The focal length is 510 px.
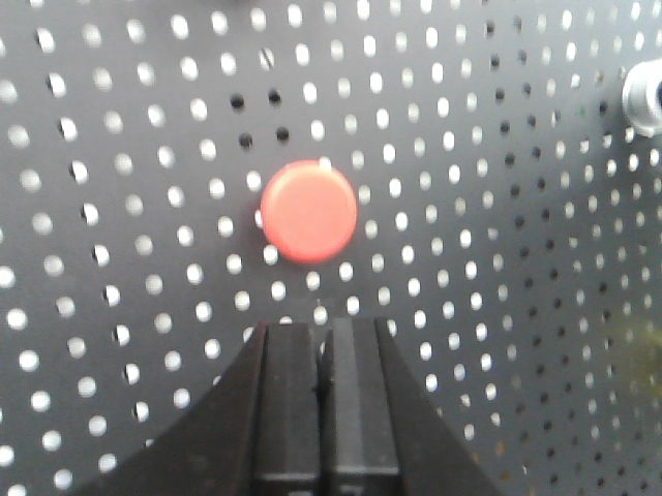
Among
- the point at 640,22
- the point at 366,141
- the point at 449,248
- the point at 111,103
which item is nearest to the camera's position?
the point at 111,103

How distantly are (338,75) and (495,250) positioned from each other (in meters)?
0.120

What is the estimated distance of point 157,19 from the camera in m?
0.195

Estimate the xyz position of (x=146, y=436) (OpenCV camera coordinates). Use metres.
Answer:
(-0.070, 0.085, 0.208)

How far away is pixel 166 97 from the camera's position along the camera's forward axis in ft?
0.648

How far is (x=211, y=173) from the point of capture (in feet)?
0.674

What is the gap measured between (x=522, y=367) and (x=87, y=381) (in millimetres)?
213

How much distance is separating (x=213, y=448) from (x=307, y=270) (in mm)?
158

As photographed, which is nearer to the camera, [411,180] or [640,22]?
[411,180]

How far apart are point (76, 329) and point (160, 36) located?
116 millimetres

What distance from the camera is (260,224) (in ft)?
0.705

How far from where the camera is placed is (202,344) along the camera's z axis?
213mm

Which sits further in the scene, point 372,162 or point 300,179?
point 372,162

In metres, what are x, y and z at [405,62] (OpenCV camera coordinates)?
(0.039, -0.074, 0.230)

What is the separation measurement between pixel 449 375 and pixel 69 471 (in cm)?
17.3

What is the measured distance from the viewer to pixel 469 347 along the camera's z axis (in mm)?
258

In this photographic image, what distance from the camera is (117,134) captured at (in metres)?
0.193

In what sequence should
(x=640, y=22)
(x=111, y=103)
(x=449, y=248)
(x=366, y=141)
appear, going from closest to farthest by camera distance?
(x=111, y=103)
(x=366, y=141)
(x=449, y=248)
(x=640, y=22)

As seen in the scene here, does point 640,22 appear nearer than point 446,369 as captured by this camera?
No

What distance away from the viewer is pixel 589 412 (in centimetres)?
29.7

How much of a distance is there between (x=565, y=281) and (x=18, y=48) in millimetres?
277

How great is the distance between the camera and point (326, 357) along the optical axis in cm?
10.3

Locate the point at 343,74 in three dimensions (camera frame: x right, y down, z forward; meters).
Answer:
(0.011, -0.065, 0.221)
